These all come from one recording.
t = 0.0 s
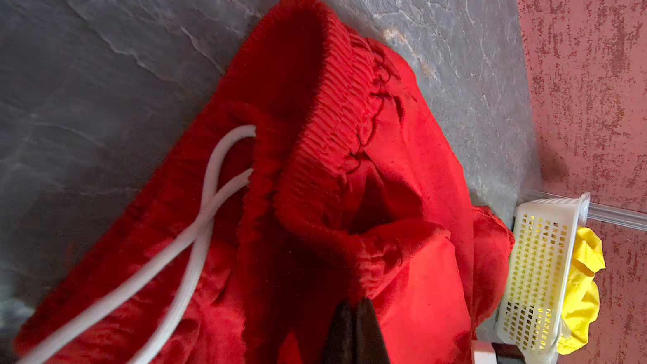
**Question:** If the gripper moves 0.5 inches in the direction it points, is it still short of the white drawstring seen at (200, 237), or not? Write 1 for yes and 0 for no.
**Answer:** 1

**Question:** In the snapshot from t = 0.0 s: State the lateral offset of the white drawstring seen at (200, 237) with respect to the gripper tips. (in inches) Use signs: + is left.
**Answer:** 2.4

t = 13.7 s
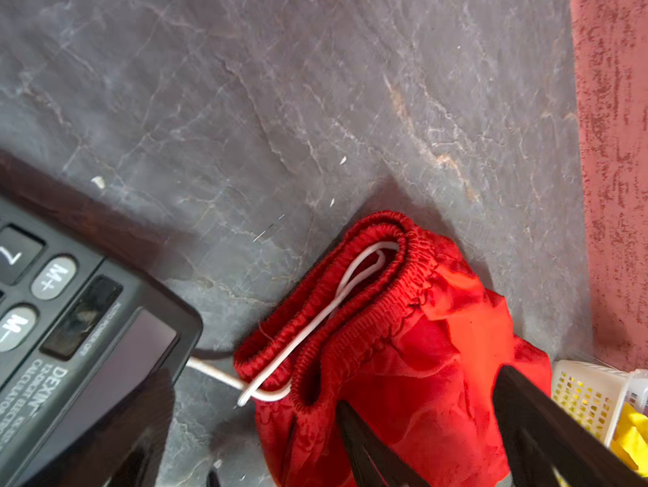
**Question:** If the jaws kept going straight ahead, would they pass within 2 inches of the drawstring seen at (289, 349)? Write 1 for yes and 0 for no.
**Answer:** 0

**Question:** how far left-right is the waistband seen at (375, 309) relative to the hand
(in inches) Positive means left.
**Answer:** -1.2

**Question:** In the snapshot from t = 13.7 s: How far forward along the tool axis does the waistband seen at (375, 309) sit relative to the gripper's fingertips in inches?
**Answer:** 4.0

